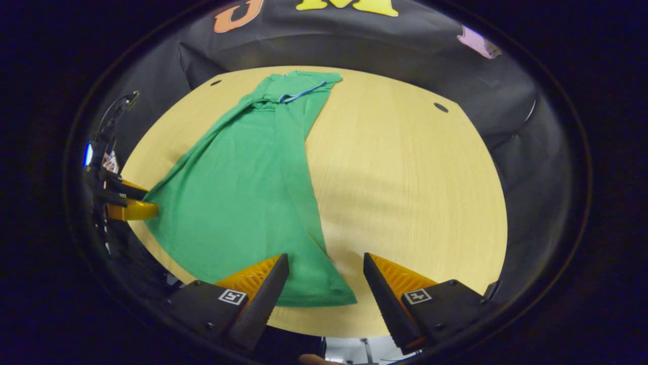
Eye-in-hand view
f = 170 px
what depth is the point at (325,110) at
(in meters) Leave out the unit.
0.278
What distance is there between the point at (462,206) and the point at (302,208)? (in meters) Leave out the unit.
0.245
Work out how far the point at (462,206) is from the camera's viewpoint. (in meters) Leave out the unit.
0.187
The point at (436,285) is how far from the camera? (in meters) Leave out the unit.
0.063
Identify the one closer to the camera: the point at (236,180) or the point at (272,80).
point at (236,180)
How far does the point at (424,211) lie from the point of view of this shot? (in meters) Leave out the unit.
0.182
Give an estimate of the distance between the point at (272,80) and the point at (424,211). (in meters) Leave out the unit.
0.499
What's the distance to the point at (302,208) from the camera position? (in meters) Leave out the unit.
0.176
